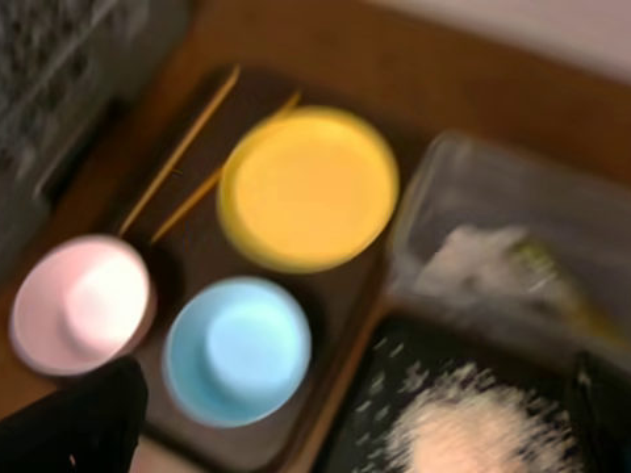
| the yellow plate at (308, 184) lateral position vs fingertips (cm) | left: 5 |
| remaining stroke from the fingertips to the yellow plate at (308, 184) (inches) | 15 |
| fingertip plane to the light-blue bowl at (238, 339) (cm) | 25 |
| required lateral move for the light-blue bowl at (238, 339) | left |
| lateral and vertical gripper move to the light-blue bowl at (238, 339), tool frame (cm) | left: 10; down: 19 |
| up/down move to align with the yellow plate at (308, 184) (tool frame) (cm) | down: 7 |
